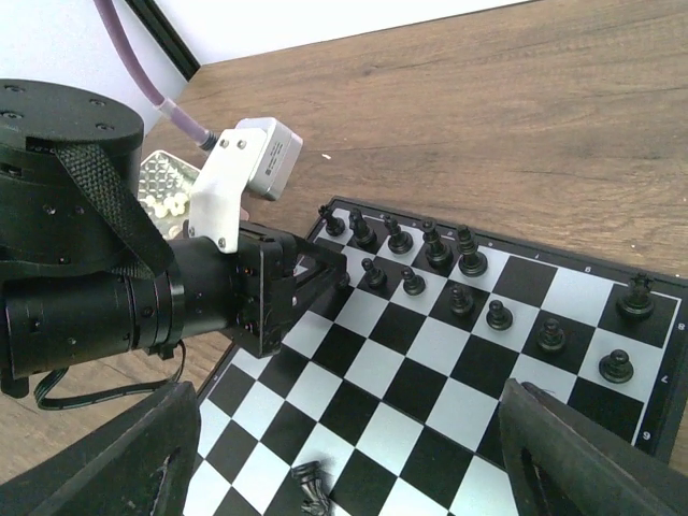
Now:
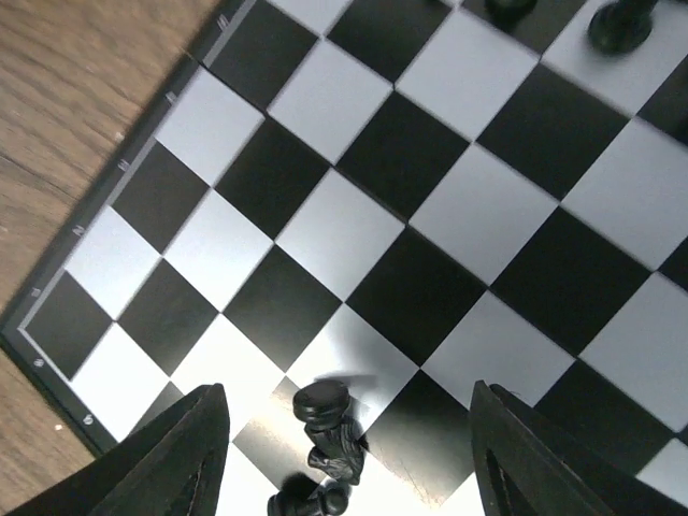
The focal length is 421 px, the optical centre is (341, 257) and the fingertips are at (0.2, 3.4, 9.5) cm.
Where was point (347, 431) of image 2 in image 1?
[319, 483]
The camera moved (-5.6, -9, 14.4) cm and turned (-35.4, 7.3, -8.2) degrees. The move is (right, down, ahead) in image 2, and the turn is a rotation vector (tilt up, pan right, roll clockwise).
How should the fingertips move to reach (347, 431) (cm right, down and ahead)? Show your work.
Match in image 1: (319, 483)
Lens distortion: small
Corrected for the turn = (319, 483) rotated by (35.4, -7.3, 8.2) degrees = (257, 197)
Parallax in y = 197 - 431 = -234 px
Pixels from centre = 197 - 257 = -60 px
Depth = (focal length * move down - pixels from centre * move ahead) / parallax = (421 * (-9) - (-60) * 14.4) / (-234) = (-3789 - (-864)) / (-234) = -2925 / (-234) = 12.5 cm
Right of the camera = (x - centre x) * depth / focal length = (347 - 341) * 12.5 / 421 = 0.2 cm
Down from the camera = (y - centre y) * depth / focal length = (431 - 257) * 12.5 / 421 = 5.2 cm
From the fingertips = (right, down, depth) - fingertips = (0.2, 5.2, 12.5) - (0.2, 3.4, 9.5) = (0.0, 1.8, 3.0) cm
If I closed now, would that point be between the fingertips? no
